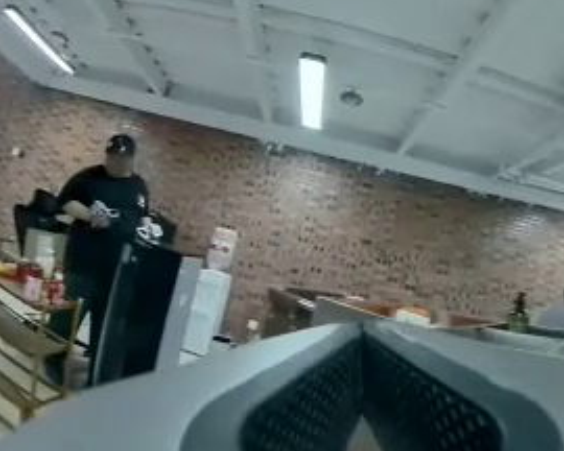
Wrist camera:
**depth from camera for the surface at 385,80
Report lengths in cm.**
341.8 centimetres

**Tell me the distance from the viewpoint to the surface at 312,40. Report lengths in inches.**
123.4 inches

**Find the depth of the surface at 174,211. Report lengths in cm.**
507.2 centimetres

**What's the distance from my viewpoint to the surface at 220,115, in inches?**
202.8 inches

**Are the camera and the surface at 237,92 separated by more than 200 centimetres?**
yes

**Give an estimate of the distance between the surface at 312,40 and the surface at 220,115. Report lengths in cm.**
243.8 centimetres

